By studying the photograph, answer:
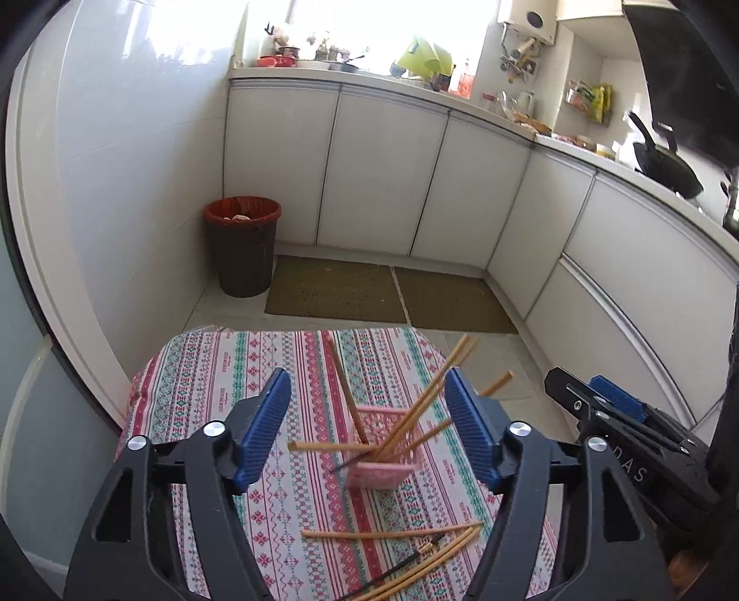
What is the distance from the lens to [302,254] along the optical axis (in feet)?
3.852

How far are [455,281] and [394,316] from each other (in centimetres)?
44.2

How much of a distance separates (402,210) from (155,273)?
893mm

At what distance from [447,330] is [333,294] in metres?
0.436

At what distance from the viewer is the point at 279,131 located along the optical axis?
0.833m

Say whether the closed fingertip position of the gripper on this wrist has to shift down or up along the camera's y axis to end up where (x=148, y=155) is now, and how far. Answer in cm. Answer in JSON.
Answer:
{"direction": "up", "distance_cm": 35.3}

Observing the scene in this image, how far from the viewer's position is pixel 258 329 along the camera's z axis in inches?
32.89

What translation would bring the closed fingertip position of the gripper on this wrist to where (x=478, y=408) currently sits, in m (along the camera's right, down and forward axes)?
(0.040, 0.004, -0.036)

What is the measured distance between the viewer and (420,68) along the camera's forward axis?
3.114 ft

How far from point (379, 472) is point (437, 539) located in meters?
0.142

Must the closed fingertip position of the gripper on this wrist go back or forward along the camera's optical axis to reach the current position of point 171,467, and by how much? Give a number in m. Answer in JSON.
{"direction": "back", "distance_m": 0.071}

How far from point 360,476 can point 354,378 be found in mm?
190

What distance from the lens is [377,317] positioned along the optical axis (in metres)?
0.997

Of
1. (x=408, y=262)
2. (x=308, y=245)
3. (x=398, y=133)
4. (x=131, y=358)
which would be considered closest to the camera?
(x=131, y=358)

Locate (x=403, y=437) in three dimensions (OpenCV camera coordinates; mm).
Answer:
(39, 154, 300)

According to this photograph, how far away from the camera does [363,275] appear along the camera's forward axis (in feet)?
3.874

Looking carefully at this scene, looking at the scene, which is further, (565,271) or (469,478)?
(565,271)

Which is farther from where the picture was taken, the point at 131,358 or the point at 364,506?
the point at 131,358

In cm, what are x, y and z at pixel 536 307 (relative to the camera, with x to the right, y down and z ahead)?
(62.5, 1.6, 93.7)

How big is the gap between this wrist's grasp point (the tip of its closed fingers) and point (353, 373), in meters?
0.332

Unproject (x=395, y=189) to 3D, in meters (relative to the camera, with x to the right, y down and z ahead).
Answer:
(0.099, -0.430, 1.025)

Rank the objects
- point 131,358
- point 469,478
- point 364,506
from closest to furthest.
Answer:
point 364,506
point 469,478
point 131,358

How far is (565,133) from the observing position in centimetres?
104.9

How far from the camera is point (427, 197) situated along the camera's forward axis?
105.5 cm

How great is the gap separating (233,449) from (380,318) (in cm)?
92.7

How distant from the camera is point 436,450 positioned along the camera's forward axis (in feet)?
1.216

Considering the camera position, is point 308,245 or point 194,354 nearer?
point 194,354
